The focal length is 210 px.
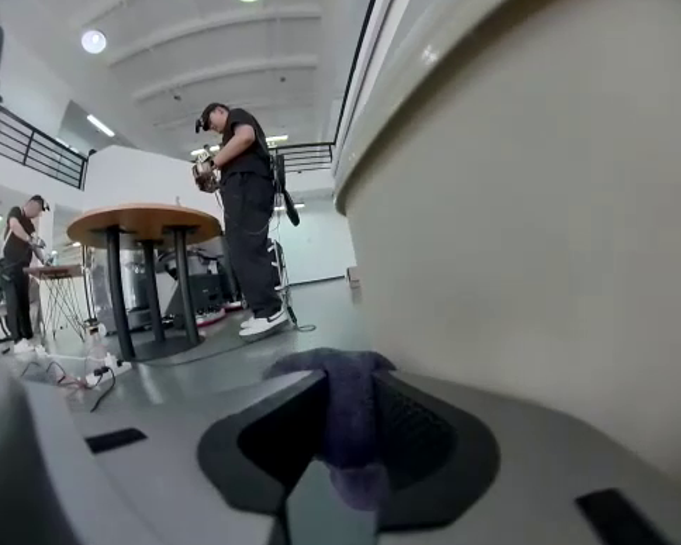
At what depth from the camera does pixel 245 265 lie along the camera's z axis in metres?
1.12

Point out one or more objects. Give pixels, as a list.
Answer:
- cloth (344, 411)

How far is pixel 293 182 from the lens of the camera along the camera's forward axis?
185.76 inches

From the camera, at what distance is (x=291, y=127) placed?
6.35 meters

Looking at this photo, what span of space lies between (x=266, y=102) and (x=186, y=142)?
3.28 metres

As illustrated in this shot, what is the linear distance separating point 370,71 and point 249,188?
2.17m

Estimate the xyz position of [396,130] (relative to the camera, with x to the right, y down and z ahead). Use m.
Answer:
(0.022, -0.058, 0.075)

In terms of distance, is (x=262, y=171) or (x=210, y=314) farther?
(x=210, y=314)

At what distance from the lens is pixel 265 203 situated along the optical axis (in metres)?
1.17

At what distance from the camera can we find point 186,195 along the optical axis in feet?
9.92

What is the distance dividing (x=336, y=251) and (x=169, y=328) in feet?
14.98

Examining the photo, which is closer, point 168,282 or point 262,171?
point 262,171

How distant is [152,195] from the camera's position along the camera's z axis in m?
2.86

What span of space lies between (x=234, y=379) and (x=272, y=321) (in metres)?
0.53

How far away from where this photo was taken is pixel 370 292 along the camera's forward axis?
154mm

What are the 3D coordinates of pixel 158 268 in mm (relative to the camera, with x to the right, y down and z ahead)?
(-1596, -27, 1538)

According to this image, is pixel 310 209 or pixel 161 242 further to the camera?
pixel 310 209

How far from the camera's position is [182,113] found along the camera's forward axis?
4.49m
